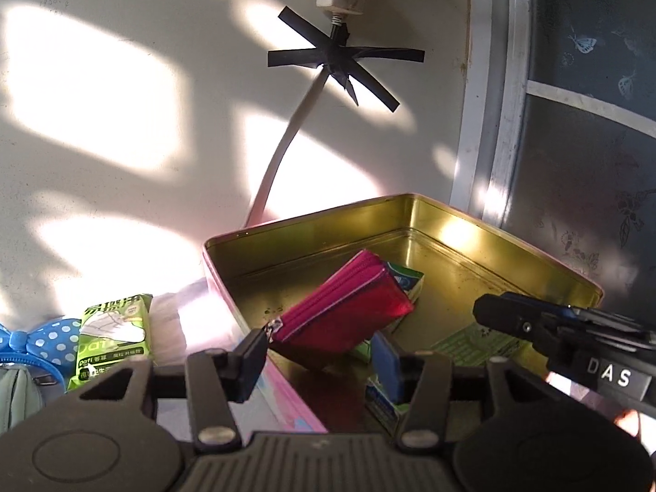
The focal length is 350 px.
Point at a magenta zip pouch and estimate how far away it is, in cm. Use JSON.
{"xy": [346, 313], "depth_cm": 22.7}
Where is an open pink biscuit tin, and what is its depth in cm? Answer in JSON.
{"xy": [309, 228], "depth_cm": 40.8}
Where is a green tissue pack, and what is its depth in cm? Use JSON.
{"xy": [113, 329], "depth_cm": 28.1}
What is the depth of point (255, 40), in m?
0.31
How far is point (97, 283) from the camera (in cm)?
34.1
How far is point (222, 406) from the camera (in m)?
0.07
